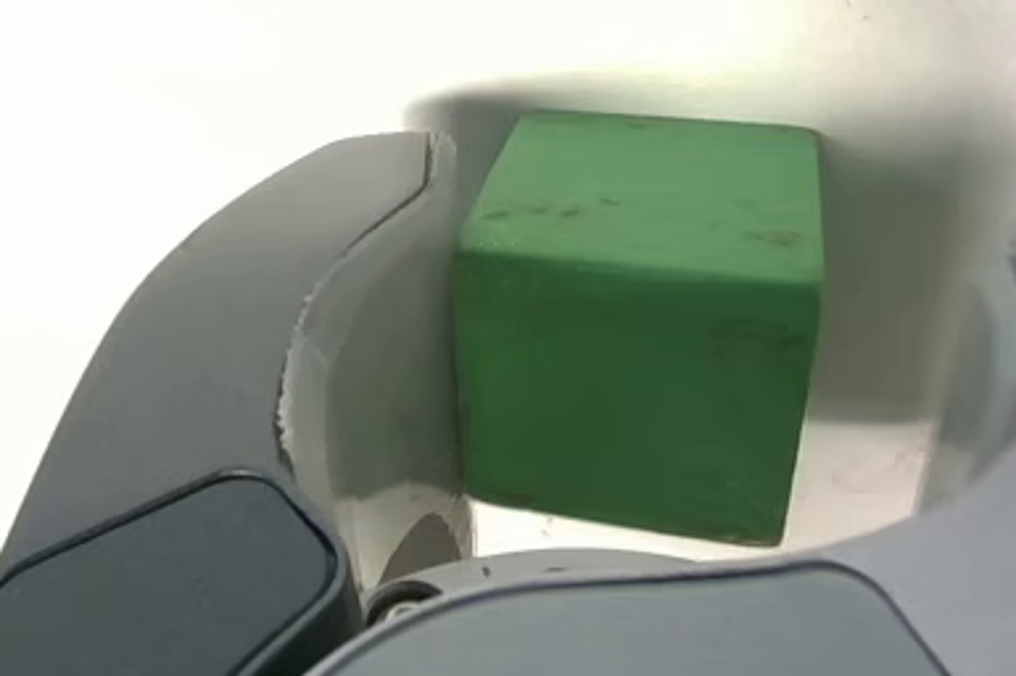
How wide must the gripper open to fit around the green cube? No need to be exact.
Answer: To grasp the green cube, the gripper must open about 4 cm.
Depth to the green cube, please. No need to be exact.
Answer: The estimated depth of the green cube from the camera is 11 cm.
